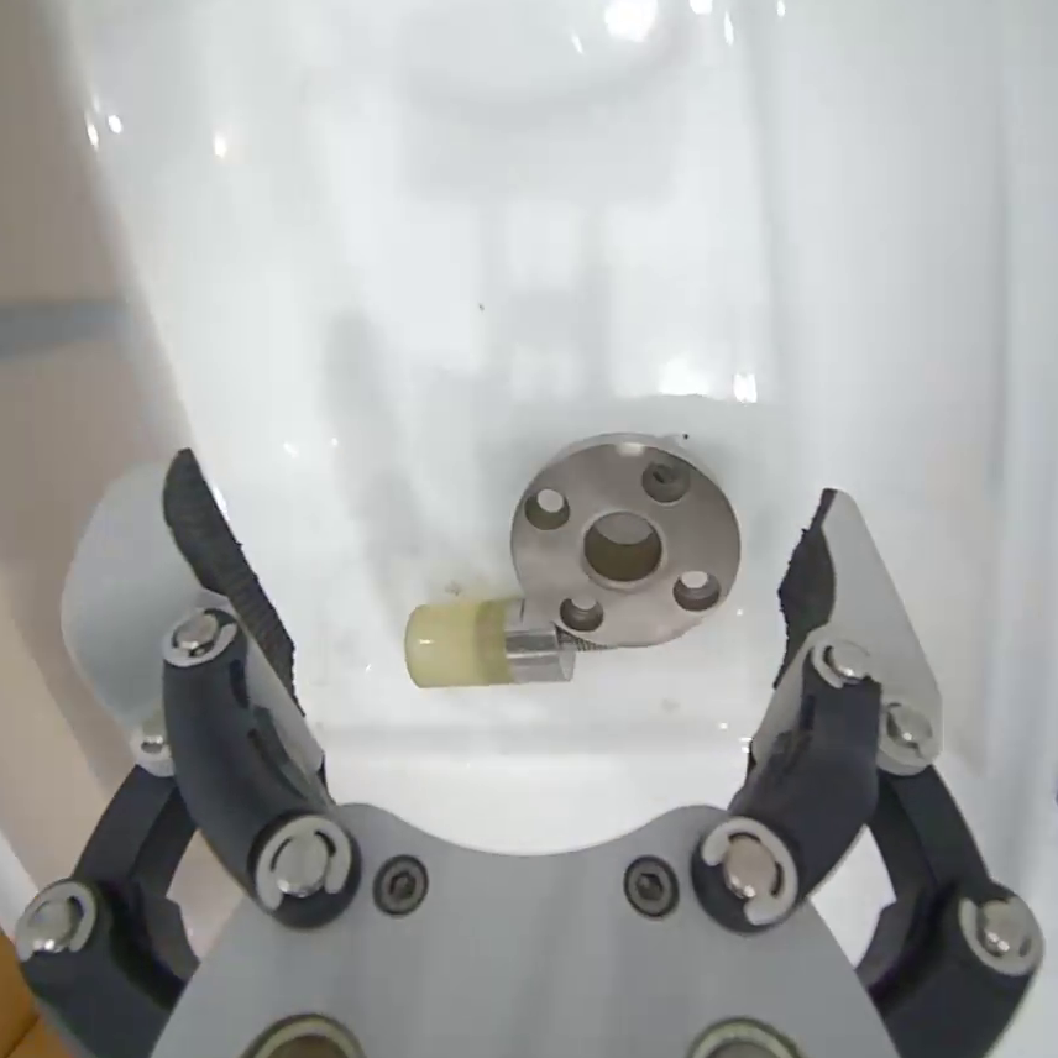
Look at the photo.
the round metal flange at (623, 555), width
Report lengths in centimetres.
5.6 cm.
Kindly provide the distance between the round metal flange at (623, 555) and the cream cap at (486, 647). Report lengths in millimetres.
51 mm.
